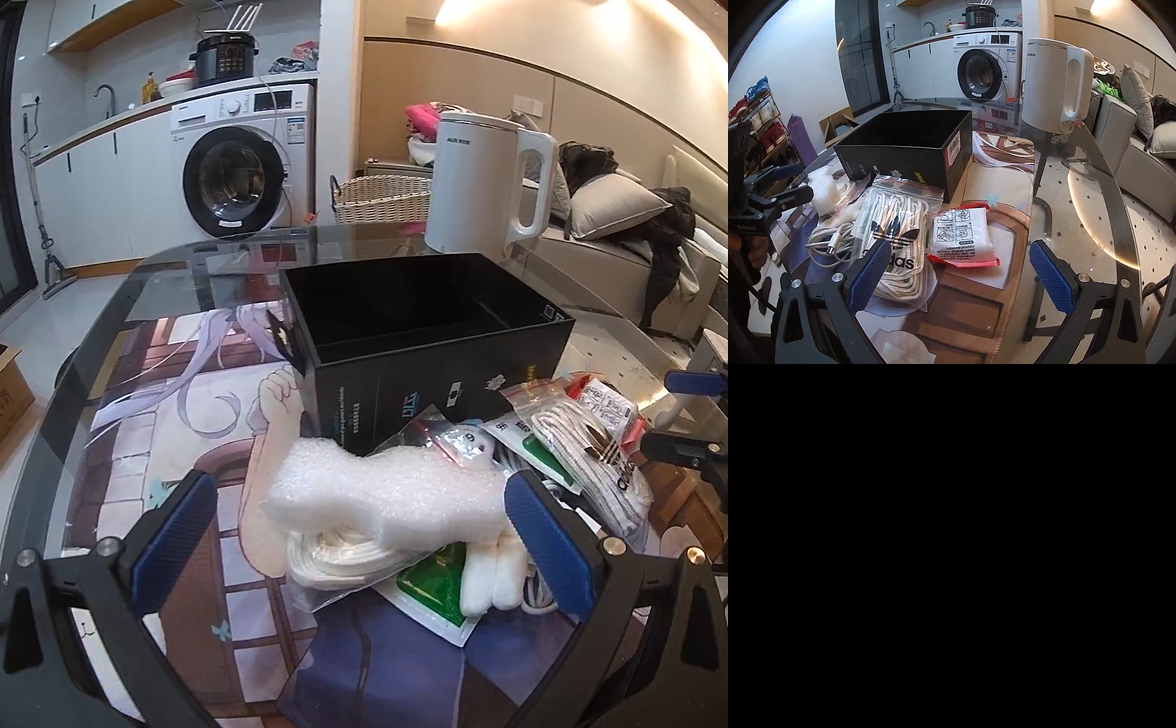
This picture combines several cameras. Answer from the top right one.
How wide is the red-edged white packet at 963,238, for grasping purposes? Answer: 5.2 cm
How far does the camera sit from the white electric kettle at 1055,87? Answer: 27.2 cm
